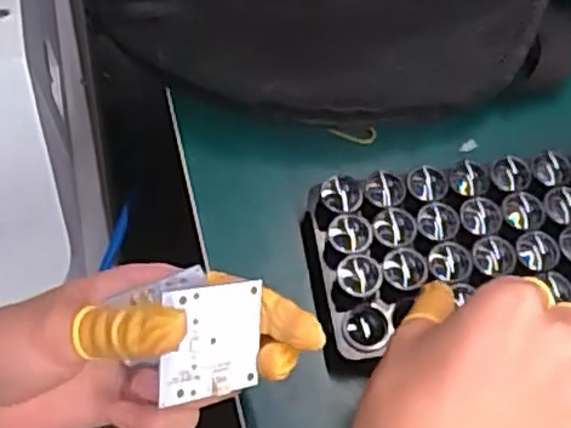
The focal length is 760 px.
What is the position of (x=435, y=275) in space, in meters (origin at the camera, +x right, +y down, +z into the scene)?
(0.076, 0.031, 0.383)

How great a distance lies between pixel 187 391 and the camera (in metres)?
0.29

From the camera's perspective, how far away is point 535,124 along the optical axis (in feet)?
1.52

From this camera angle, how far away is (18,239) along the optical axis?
0.53 metres

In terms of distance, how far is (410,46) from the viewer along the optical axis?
447 mm

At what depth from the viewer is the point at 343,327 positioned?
38.2 centimetres

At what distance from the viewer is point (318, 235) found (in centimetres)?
40.4

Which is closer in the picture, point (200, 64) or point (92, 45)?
point (200, 64)

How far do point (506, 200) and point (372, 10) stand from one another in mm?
148

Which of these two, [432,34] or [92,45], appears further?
[92,45]

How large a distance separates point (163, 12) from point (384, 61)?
0.14 m

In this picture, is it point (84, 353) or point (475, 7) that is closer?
point (84, 353)

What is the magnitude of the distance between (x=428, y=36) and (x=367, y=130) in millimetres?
66

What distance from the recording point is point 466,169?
40.9 centimetres

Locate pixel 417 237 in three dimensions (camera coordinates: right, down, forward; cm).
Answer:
(6.9, 1.2, 39.3)

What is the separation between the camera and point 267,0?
474mm

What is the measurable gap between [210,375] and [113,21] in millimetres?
267

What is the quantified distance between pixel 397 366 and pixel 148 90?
685 millimetres

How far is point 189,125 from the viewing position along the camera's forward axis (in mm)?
452

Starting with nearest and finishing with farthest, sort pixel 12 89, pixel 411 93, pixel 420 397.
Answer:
pixel 420 397 < pixel 411 93 < pixel 12 89

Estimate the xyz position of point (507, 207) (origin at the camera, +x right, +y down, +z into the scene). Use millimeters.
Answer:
(118, -3, 402)

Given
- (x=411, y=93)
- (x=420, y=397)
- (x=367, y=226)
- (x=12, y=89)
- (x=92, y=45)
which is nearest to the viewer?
(x=420, y=397)
